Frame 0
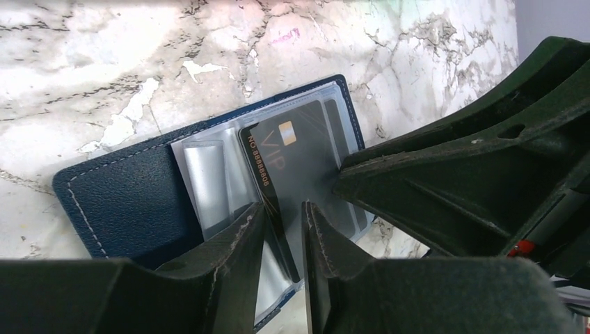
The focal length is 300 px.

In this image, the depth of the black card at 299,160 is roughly 6.6 inches.
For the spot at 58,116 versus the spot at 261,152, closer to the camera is the spot at 58,116.
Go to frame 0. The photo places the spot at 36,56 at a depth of 3.8 inches.
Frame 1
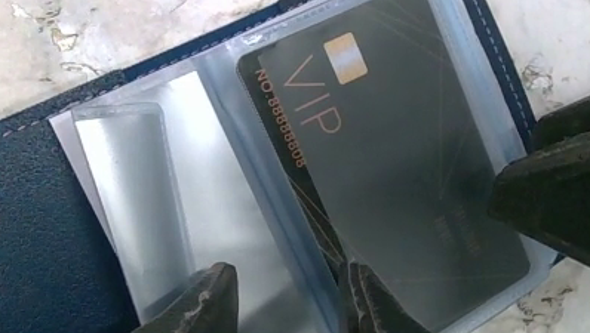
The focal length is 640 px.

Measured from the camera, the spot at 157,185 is 5.7 inches away.
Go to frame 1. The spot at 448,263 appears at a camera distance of 6.7 inches.
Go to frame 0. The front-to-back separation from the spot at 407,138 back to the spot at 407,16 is 4.0 inches.
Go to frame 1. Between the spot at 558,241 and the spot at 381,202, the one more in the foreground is the spot at 558,241.
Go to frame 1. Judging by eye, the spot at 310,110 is 6.2 inches from the camera.
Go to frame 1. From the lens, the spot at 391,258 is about 6.4 inches away.
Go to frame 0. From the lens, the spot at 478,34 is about 15.3 inches away.
